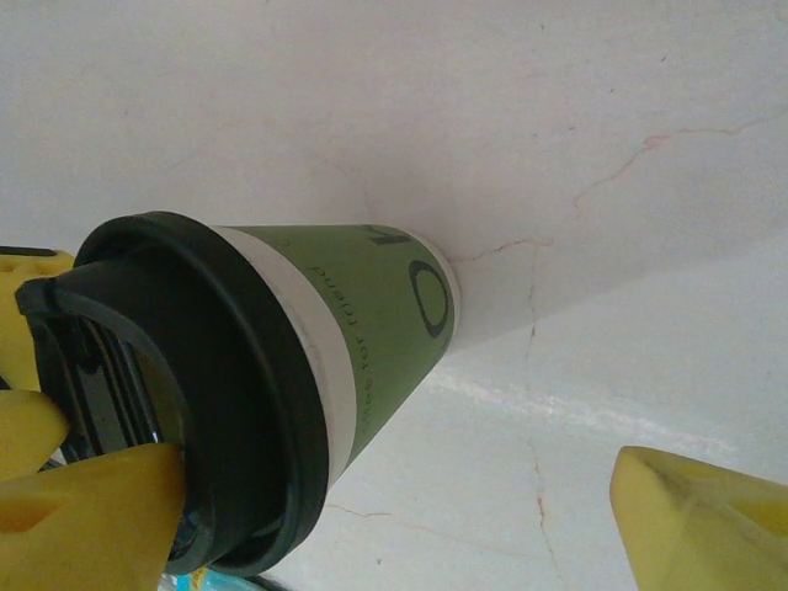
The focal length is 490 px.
[request] To aim at the black lid at column 165, row 341, where should the TCP go, across and up or down? No need to be exact.
[reply] Go 4 cm left and 3 cm up.
